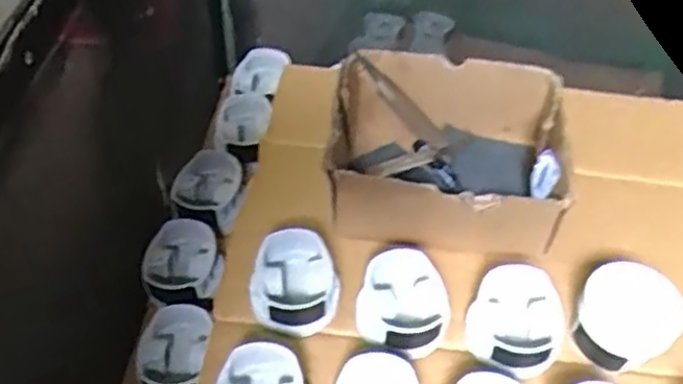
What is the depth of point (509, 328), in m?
0.556
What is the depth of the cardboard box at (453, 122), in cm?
67.8
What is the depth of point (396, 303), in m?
0.570
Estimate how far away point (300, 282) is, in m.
0.588
